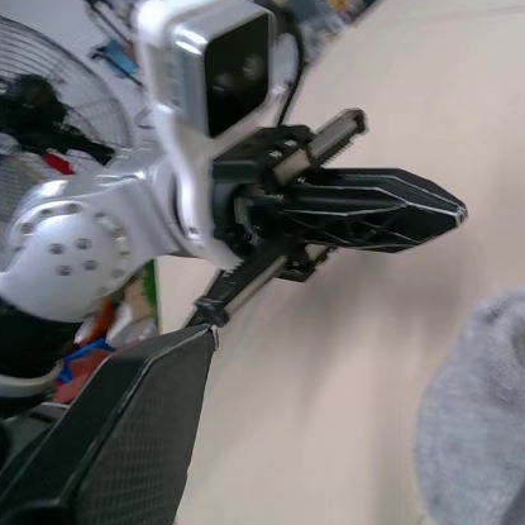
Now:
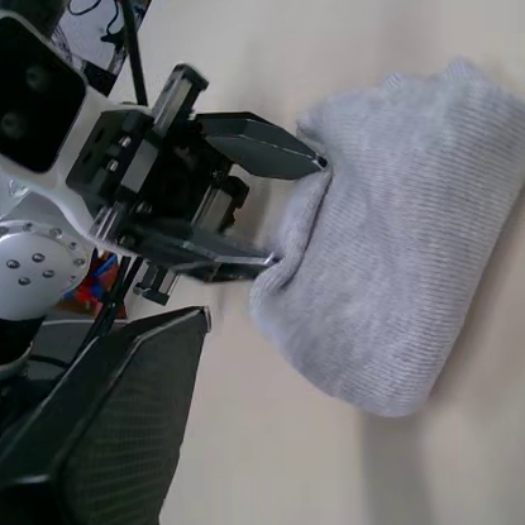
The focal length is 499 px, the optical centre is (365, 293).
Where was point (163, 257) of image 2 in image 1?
moved
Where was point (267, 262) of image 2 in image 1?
moved
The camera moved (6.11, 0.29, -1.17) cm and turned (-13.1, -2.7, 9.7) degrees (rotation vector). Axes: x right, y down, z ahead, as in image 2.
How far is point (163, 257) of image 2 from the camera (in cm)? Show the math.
Same point in image 1: it moved, so can't triangulate
Depth by eye ≈ 21.1 cm
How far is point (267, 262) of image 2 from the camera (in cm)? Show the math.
Same point in image 1: it moved, so can't triangulate
Depth by eye ≈ 18.6 cm
